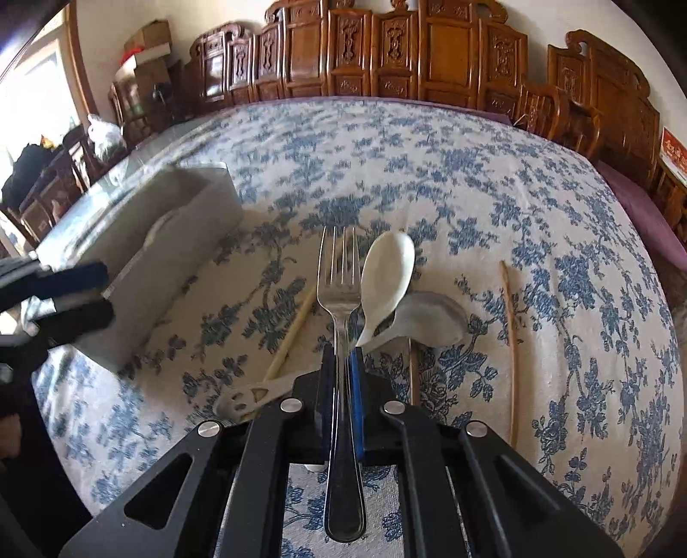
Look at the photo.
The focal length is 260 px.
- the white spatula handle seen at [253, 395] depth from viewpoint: 13.1 centimetres.
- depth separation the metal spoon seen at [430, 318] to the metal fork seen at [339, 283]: 2.4 centimetres.
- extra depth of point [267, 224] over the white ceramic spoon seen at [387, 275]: 6.1 centimetres.
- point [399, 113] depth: 43.1 centimetres.
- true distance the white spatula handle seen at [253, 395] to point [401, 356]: 8.7 centimetres.
